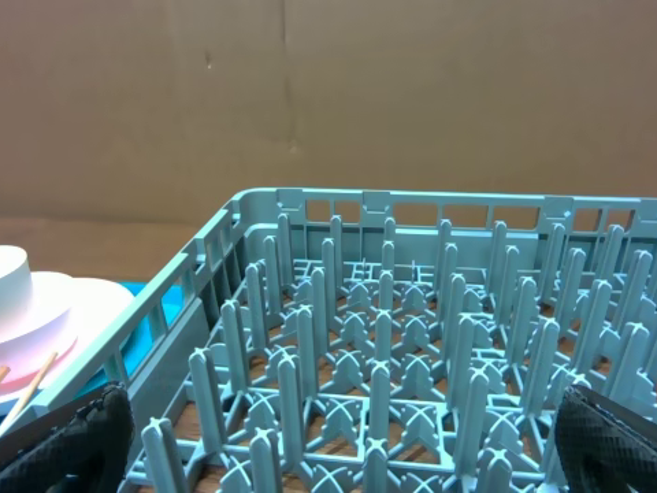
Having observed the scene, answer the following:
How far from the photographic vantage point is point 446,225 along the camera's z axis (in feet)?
1.411

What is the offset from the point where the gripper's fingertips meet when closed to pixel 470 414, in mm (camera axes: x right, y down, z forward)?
(77, 59, 151)

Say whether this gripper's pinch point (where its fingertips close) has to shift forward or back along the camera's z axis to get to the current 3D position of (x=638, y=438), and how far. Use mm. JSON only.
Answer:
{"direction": "back", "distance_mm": 26}

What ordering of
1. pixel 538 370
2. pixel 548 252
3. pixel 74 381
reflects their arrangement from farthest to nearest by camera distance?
pixel 548 252
pixel 538 370
pixel 74 381

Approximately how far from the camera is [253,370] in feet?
1.216

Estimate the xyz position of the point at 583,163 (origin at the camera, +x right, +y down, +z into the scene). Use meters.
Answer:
(0.322, -0.105, 0.547)

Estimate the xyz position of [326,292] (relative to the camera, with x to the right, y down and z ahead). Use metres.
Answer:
(-0.001, 0.039, 0.377)

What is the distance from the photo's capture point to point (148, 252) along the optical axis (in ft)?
1.966

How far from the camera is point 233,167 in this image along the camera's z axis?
24.70 inches

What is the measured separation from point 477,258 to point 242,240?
248 mm

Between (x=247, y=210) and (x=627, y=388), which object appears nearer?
(x=627, y=388)

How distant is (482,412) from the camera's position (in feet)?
0.797

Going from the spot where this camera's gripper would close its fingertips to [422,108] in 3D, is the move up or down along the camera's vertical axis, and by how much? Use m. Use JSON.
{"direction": "up", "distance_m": 0.207}

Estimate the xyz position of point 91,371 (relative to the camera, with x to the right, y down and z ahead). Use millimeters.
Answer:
(-129, 68, 244)

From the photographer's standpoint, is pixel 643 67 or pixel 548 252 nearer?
pixel 548 252

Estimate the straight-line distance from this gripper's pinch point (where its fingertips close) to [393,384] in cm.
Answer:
27.1

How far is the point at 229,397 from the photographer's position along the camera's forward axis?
331mm

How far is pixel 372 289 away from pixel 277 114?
277 mm

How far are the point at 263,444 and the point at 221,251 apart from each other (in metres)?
0.229

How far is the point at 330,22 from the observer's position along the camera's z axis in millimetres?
528

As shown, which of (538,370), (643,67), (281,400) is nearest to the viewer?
(281,400)

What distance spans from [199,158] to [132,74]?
13.6 centimetres

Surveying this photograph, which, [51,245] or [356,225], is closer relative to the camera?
[356,225]

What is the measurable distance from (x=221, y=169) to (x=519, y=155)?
40.2cm

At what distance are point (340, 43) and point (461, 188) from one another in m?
0.240

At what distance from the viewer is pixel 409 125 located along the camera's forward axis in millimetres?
563

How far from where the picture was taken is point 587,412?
82 mm
